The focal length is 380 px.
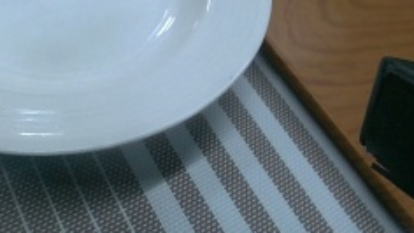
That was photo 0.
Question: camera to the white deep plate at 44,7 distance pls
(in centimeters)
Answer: 19.1 cm

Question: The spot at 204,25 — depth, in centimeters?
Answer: 18.4 cm

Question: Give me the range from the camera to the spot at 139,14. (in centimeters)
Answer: 20.2 cm

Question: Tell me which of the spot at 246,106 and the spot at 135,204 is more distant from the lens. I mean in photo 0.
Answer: the spot at 246,106

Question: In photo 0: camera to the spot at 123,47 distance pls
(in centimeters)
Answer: 19.0 cm

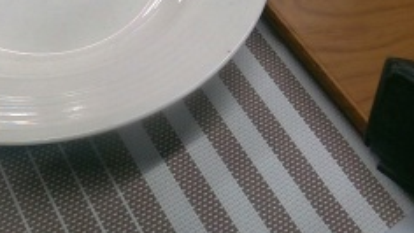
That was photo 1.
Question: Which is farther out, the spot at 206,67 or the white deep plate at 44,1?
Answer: the white deep plate at 44,1

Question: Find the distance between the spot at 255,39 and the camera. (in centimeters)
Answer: 20.0 cm

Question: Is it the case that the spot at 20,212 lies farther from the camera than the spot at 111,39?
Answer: no

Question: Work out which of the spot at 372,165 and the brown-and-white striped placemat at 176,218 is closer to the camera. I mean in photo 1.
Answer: the brown-and-white striped placemat at 176,218

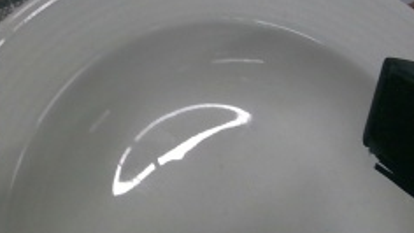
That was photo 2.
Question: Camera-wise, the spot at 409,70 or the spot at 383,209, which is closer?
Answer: the spot at 409,70

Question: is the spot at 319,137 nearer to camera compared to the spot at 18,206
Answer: no

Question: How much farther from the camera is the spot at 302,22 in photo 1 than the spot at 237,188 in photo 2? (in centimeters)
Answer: 5.4 cm

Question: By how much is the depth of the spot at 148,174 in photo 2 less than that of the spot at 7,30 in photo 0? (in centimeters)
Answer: 3.6 cm

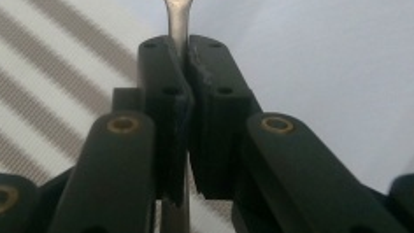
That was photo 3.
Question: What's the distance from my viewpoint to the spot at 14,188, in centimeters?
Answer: 6.2 cm

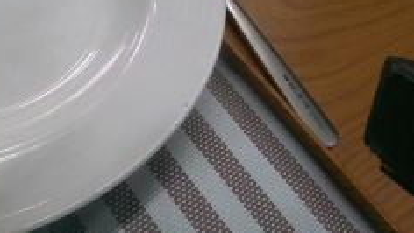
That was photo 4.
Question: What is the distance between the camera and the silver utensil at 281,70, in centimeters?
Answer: 18.5 cm

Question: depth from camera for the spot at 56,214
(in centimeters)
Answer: 10.5 cm

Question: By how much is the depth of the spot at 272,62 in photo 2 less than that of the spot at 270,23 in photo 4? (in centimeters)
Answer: 3.9 cm

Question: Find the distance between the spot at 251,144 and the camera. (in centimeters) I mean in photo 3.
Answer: 7.8 cm

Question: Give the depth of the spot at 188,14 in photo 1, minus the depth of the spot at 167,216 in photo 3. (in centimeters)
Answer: 6.9 cm

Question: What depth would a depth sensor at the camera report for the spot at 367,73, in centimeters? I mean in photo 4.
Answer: 20.5 cm

